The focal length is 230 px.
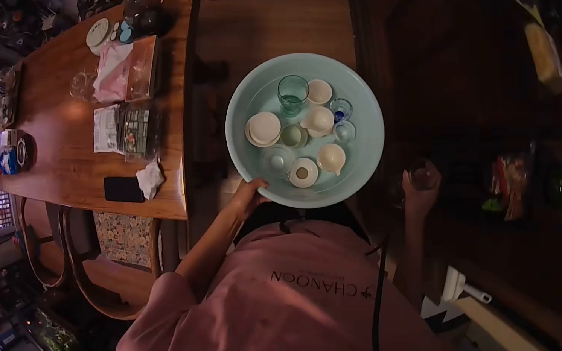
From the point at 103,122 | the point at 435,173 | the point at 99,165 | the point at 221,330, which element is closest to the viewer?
the point at 221,330

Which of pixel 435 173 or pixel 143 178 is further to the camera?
pixel 143 178

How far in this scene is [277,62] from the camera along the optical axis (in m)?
0.553

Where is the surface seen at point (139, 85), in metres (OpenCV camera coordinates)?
(-0.384, -0.238, 0.506)

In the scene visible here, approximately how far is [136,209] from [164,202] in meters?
0.109

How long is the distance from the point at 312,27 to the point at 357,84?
1477mm

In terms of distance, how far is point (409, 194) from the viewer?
438 mm

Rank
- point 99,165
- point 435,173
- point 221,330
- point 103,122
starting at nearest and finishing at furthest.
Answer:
point 221,330 → point 435,173 → point 103,122 → point 99,165

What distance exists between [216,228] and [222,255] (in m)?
0.057

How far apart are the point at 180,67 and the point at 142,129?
219 millimetres

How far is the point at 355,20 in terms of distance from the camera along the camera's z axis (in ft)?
3.905

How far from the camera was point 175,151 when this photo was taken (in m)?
0.607

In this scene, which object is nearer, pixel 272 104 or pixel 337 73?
pixel 337 73

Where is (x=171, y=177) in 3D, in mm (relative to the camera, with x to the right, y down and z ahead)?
(-314, 10, 617)

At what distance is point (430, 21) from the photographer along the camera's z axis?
850 millimetres

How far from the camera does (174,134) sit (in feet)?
1.969

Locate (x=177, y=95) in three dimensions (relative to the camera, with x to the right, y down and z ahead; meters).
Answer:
(-0.296, -0.226, 0.590)

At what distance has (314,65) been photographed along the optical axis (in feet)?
1.847

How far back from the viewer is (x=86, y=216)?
861mm

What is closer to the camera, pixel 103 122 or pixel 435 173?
pixel 435 173

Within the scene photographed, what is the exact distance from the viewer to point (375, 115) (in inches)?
21.41

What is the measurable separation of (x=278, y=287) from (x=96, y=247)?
1.142 metres

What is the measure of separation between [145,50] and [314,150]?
0.563m
